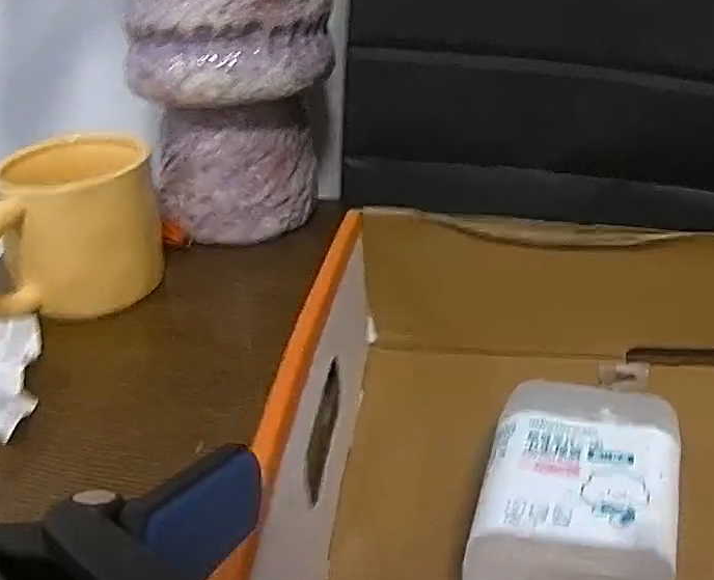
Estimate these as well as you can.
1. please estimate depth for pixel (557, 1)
38.4 centimetres
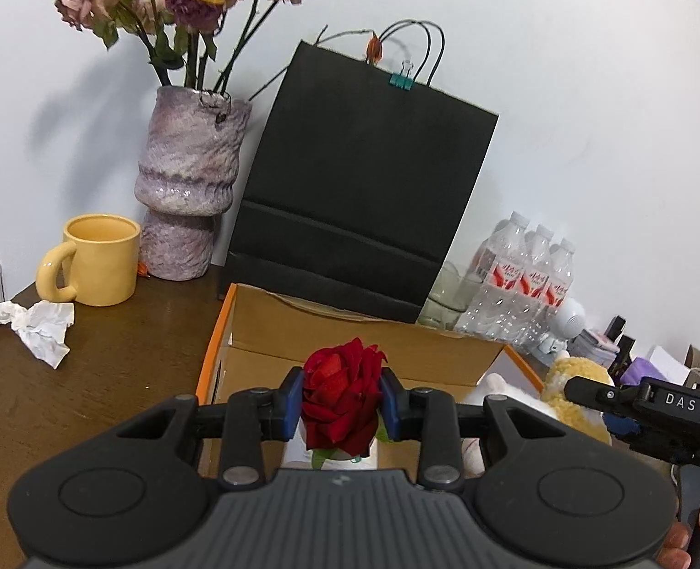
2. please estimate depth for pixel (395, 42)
40.6 centimetres
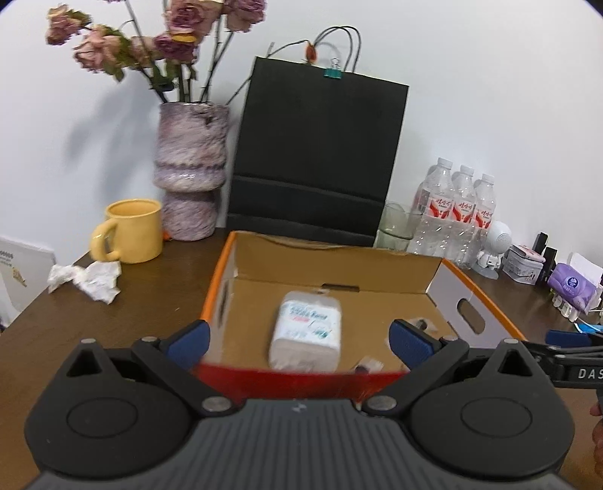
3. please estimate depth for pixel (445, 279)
40.3 centimetres
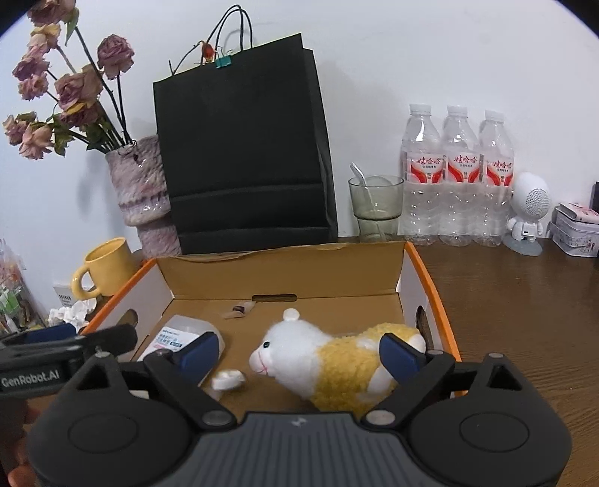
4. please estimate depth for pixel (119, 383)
6.2 centimetres
